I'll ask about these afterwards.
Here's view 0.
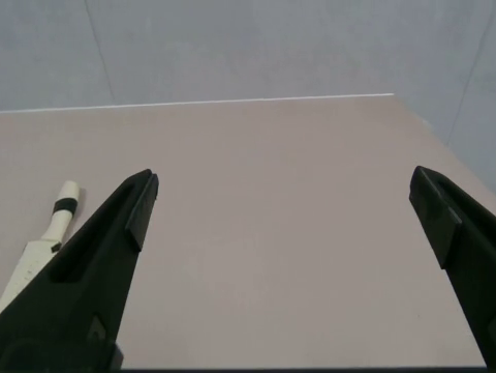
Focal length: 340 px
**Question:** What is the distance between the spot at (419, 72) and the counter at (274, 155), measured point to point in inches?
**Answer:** 18.3 inches

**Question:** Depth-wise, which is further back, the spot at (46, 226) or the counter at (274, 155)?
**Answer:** The counter at (274, 155)

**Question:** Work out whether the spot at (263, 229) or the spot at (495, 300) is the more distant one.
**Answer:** The spot at (263, 229)

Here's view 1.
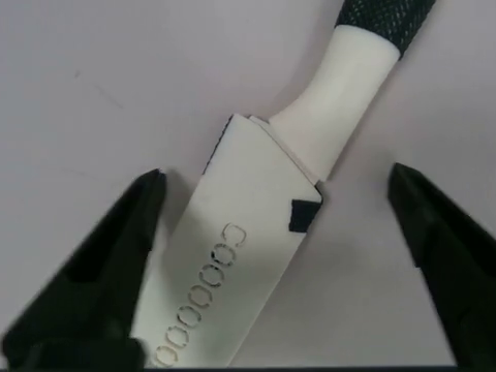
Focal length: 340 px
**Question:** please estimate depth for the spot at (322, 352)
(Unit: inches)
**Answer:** 5.6 inches

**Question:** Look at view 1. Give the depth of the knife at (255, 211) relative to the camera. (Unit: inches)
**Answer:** 4.7 inches

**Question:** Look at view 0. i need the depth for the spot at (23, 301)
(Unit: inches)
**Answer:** 2.8 inches

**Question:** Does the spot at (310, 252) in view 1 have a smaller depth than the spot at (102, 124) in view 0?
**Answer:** Yes

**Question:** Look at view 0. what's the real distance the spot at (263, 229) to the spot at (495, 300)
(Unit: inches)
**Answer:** 12.5 inches

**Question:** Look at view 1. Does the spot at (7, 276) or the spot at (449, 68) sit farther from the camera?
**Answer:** The spot at (7, 276)

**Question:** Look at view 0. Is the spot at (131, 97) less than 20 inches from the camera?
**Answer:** No

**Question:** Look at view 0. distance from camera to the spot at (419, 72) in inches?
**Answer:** 28.9 inches

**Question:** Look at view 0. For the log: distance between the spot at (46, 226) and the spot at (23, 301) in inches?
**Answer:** 15.1 inches

